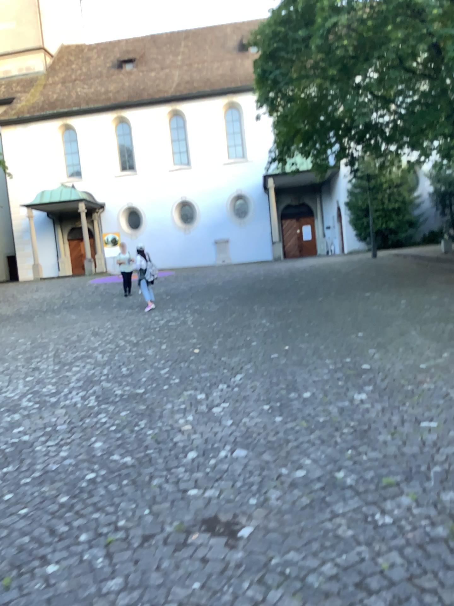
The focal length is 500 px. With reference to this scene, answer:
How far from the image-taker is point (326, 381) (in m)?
4.94

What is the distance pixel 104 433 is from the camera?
13.8 ft

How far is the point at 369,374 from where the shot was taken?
499cm

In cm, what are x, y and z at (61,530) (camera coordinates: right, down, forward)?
(-91, 129, 275)

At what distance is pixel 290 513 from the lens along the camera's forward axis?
269cm

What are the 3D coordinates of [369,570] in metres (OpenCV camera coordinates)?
(0.61, 1.17, 2.14)

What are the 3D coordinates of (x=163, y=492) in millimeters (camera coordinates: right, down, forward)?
(-389, 1212, 3092)

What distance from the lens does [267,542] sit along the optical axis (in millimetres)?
2453

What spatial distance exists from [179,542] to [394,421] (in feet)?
6.51

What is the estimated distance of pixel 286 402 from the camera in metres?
4.48

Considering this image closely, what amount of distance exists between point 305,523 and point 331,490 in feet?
1.23

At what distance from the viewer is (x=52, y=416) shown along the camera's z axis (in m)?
4.70

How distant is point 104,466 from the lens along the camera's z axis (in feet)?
11.7

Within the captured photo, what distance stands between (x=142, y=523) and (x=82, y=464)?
41.8 inches

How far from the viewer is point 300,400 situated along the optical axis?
450 cm
